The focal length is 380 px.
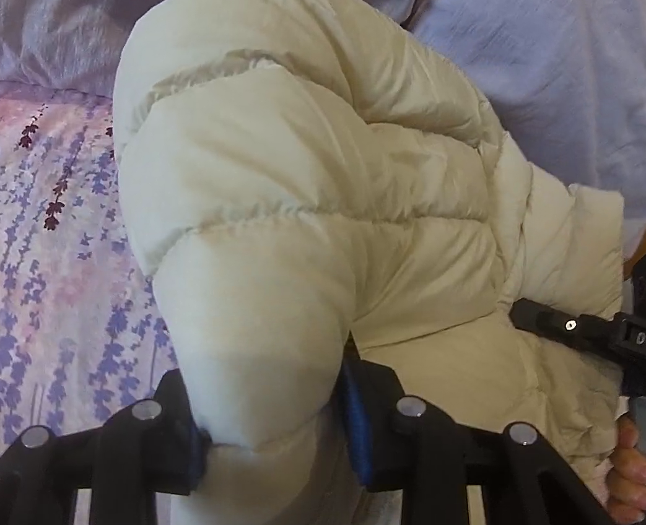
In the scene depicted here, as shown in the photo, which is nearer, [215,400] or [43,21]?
[215,400]

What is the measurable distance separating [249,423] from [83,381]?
0.417 feet

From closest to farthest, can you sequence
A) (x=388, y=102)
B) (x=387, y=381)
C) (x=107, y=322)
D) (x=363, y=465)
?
(x=363, y=465) < (x=387, y=381) < (x=388, y=102) < (x=107, y=322)

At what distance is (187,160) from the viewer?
3.51 inches

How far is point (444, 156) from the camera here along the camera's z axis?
0.152 meters

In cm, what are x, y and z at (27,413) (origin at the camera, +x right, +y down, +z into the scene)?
(-13.8, 7.5, 13.1)

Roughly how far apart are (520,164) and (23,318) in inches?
11.01

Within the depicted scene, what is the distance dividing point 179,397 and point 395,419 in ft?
0.160

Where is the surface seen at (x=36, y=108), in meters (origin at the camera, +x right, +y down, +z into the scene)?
(-0.192, -0.104, 0.189)

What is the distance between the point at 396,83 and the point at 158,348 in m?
0.169

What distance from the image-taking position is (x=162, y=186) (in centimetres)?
8.9

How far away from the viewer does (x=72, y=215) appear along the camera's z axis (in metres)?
0.181

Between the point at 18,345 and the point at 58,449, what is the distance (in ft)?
0.404

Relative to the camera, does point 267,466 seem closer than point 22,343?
Yes

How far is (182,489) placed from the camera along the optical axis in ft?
0.211

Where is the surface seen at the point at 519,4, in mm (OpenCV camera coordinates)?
(143, -174, 193)

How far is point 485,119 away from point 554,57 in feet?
0.371

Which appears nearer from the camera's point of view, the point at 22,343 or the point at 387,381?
the point at 387,381

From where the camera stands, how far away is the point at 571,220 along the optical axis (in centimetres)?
19.4

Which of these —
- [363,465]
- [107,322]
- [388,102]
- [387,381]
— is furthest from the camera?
[107,322]

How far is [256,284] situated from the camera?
83 millimetres

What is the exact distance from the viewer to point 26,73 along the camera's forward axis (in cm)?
16.9

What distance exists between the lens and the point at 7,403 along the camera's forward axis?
12.6 cm
